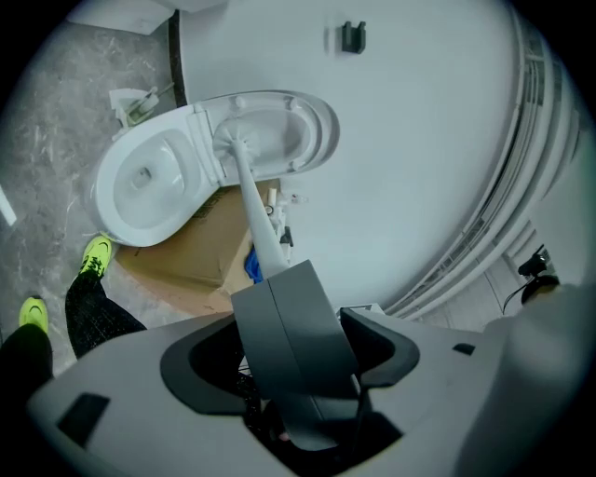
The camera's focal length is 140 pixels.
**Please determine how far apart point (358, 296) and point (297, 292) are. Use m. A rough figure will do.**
2.31 m

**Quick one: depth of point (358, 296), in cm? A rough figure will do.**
203 cm

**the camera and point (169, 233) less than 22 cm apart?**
no

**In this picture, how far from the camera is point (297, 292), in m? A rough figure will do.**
0.10 m

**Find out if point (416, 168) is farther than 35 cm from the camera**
yes

